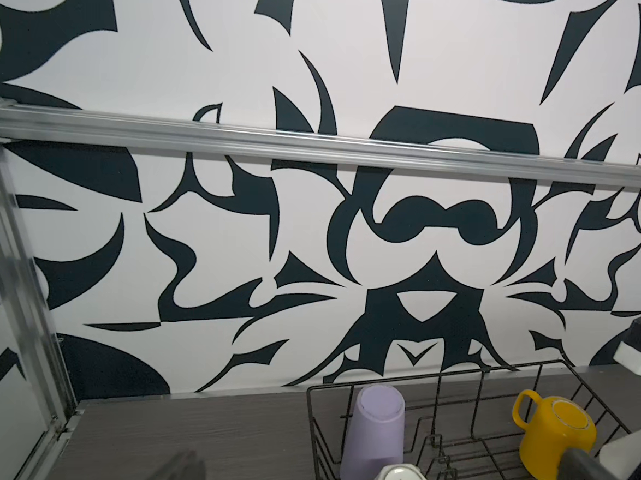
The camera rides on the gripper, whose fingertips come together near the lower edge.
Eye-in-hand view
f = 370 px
forward end effector travel left to the white mug @ (623, 453) (inches): 6.7
side offset from the jaws to the white mug @ (623, 453) (inches): 9.3 right
